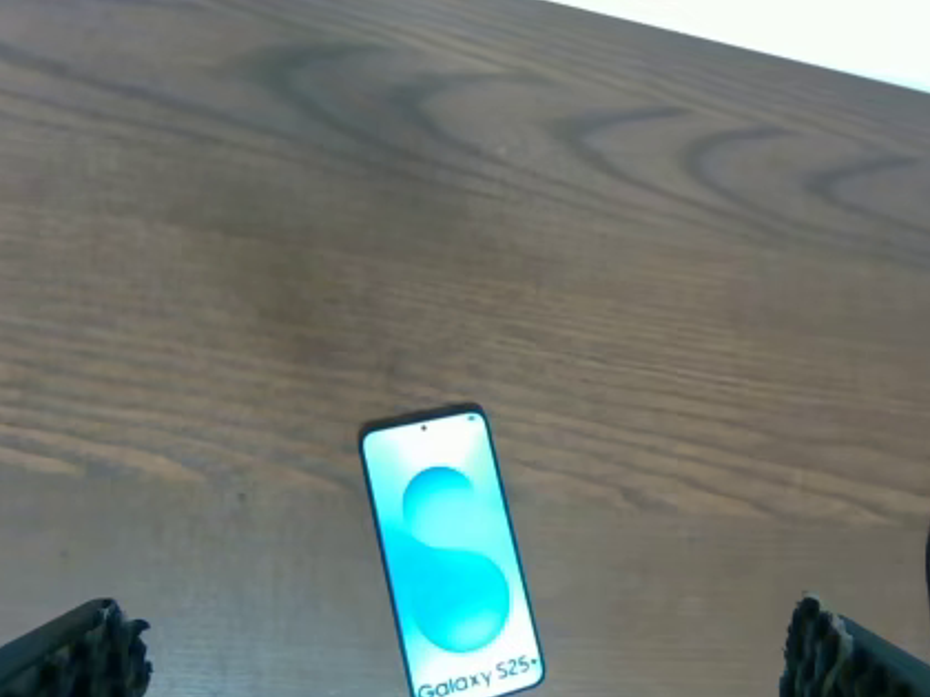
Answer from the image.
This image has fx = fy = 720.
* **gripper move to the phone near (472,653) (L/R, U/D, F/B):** 0.0 inches right, 8.8 inches down and 8.6 inches forward
